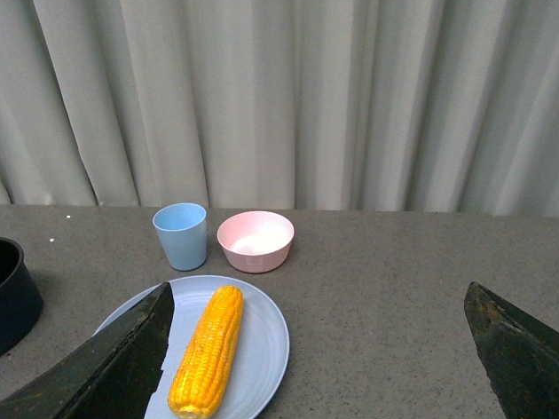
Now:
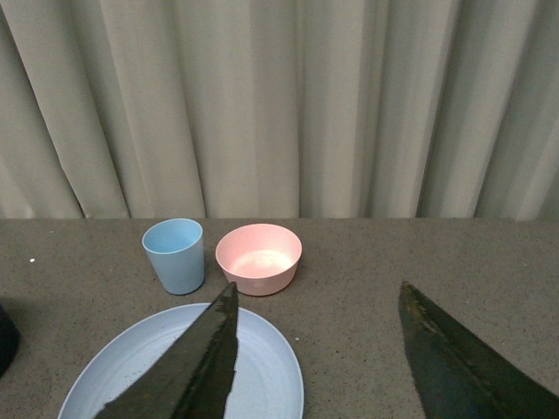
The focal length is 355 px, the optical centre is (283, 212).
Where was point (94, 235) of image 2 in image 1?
[107, 220]
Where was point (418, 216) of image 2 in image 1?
[405, 209]
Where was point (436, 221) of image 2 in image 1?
[420, 214]
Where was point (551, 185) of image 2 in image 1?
[524, 183]
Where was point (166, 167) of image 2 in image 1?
[174, 159]
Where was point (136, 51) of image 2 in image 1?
[151, 54]
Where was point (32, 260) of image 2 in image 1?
[51, 240]
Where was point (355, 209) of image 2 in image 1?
[345, 201]
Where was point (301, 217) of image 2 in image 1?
[296, 207]
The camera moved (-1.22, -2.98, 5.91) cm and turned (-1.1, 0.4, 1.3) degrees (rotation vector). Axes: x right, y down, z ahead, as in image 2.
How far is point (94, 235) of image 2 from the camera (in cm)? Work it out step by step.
Same point in image 1: (107, 220)
Lens distortion: small
With the camera's turn undone = (107, 220) rotated by (1.1, -0.4, -1.3) degrees = (104, 217)
Disparity in y = 217 - 235 = -18 px
Pixels from centre = 217 - 212 = 5 px
Depth = (focal length * move down - pixels from centre * move ahead) / disparity = (355 * (-2.98) - 5 * 5.91) / (-18) = (-1057.9 - 29.55) / (-18) = -1087.45 / (-18) = 60.4 cm
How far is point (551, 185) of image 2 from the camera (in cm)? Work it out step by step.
Same point in image 1: (524, 183)
Lens distortion: small
With the camera's turn undone = (524, 183) rotated by (1.1, -0.4, -1.3) degrees = (520, 171)
Disparity in x = 520 - 551 = -31 px
Pixels from centre = 520 - 283 = 237 px
Depth = (focal length * move right - pixels from centre * move ahead) / disparity = (355 * (-1.22) - 237 * 5.91) / (-31) = (-433.1 - 1400.67) / (-31) = -1833.77 / (-31) = 59.2 cm
